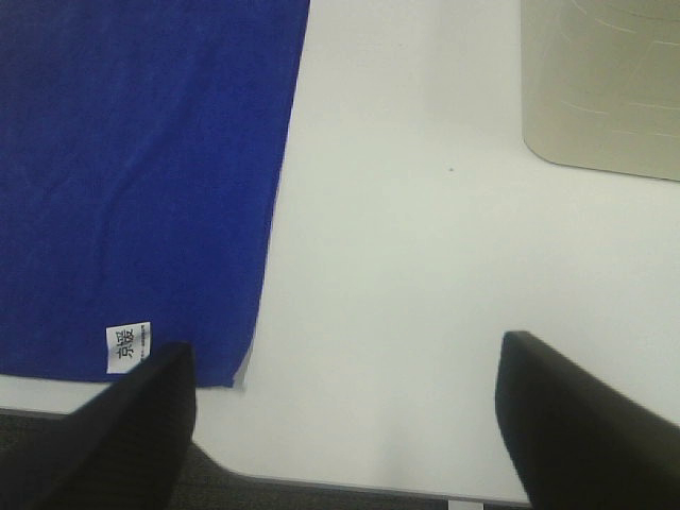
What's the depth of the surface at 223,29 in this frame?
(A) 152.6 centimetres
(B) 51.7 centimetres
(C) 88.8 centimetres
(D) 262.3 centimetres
(B)
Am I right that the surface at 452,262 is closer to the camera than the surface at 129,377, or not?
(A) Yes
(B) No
(B)
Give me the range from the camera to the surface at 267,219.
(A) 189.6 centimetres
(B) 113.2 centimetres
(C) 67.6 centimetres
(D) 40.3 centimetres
(D)
